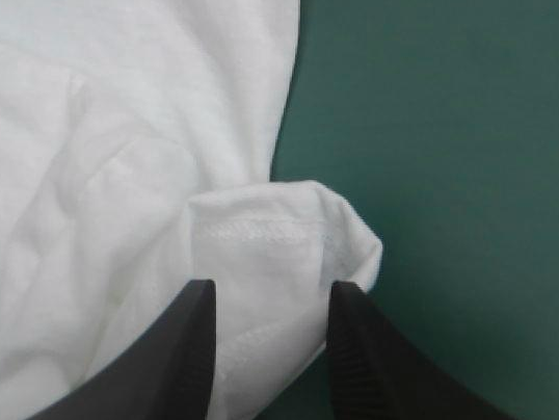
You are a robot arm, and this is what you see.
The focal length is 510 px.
<question>I need the actual distance from the spot at pixel <361, 6> to the spot at pixel <255, 176>, not the on-screen one. (Unit: cm)</question>
<answer>6.1</answer>
<question>Estimate how far from the lens the spot at pixel <12, 131> is. (Unit: cm)</question>
<answer>16.3</answer>
<question>how far away is the spot at pixel <311, 186> from the camera in this shot
(Unit: cm)</question>
<answer>14.5</answer>
<question>Is the distance from the camera to the spot at pixel <462, 418> greater than the distance to the spot at pixel <361, 6>? Yes or no?</question>
<answer>No</answer>
